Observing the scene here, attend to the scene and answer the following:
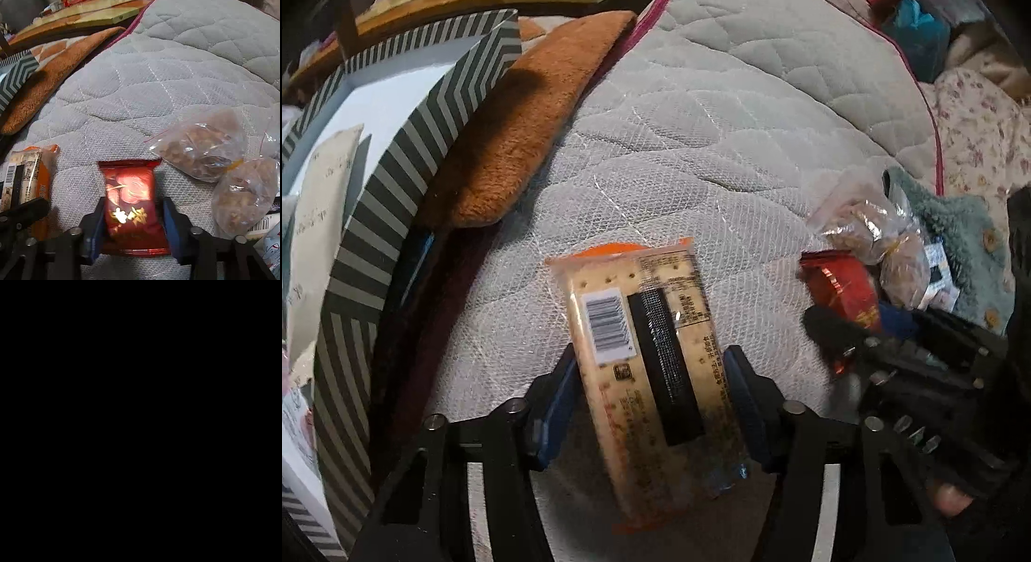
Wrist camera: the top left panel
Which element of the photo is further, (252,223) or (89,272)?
(89,272)

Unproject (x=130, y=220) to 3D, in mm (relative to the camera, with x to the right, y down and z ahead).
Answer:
(-6, 54, 93)

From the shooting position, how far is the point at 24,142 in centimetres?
16.7

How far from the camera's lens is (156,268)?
0.093 meters

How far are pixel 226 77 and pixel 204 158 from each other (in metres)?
0.171

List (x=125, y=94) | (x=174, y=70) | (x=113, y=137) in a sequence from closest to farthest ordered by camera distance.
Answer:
(x=113, y=137)
(x=125, y=94)
(x=174, y=70)

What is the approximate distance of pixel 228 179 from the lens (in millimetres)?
85

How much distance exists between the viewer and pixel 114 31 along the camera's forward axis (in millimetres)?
278

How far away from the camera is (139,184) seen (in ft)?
0.347

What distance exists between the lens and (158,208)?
0.112 meters

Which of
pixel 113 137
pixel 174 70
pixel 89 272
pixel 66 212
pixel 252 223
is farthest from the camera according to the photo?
pixel 174 70

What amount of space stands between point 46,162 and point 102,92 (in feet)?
0.351

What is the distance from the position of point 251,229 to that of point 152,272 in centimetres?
8.9

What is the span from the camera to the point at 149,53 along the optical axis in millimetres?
226

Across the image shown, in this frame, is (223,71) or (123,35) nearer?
(223,71)

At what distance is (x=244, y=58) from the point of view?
21.6 cm

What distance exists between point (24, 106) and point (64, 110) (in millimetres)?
68

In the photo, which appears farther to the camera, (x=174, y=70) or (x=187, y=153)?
(x=174, y=70)

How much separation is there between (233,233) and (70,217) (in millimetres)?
134

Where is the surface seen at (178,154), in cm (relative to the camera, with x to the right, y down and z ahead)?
(3.0, 1.1, 11.8)

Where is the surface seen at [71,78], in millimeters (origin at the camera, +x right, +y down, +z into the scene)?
(-104, -99, 212)

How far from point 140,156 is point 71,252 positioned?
0.100 meters

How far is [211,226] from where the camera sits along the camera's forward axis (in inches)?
4.22
